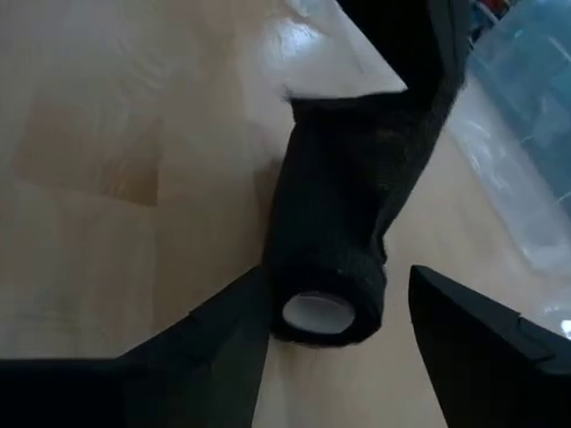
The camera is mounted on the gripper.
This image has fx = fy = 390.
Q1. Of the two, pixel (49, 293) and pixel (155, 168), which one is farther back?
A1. Probably pixel (155, 168).

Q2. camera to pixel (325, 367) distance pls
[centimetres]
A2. Approximately 13.7 cm.

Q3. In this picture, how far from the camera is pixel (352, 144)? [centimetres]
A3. 12.3 cm.

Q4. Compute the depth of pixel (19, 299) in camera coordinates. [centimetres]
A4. It's roughly 9.7 cm from the lens.

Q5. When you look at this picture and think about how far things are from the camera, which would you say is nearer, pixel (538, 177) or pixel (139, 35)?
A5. It's pixel (139, 35).

